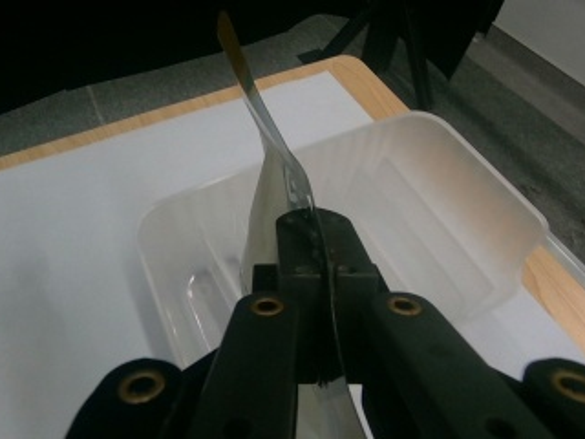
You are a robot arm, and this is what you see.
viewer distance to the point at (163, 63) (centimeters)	128.1
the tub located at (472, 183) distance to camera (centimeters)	29.2
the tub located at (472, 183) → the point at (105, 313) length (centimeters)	28.8
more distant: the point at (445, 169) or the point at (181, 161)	point at (181, 161)
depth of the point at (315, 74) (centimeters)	48.9
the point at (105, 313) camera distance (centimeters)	29.4
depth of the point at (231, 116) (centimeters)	41.9
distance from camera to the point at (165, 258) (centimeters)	28.2
